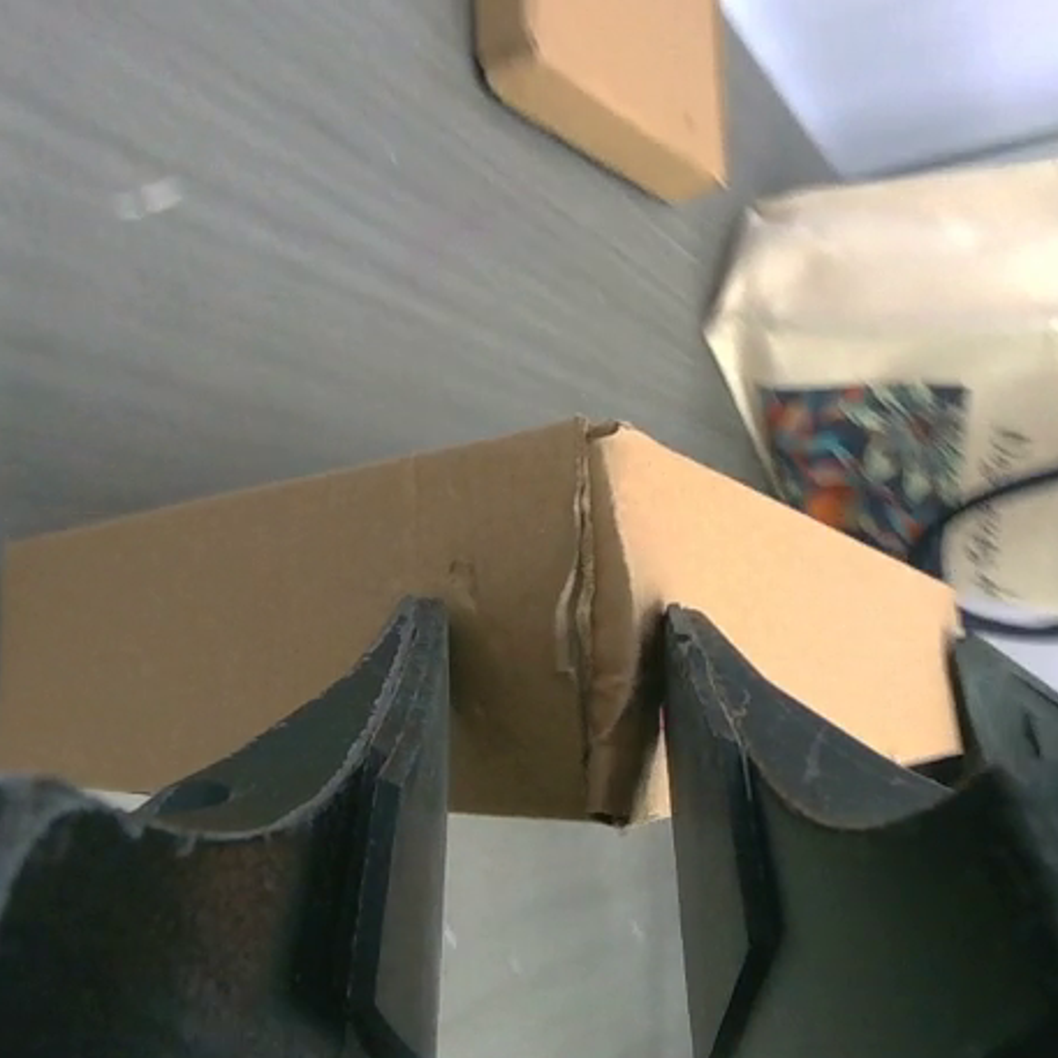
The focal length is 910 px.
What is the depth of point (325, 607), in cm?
15.9
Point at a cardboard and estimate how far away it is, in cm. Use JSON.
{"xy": [165, 630], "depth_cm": 18.3}
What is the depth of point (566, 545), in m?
0.135
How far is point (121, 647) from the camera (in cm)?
19.0
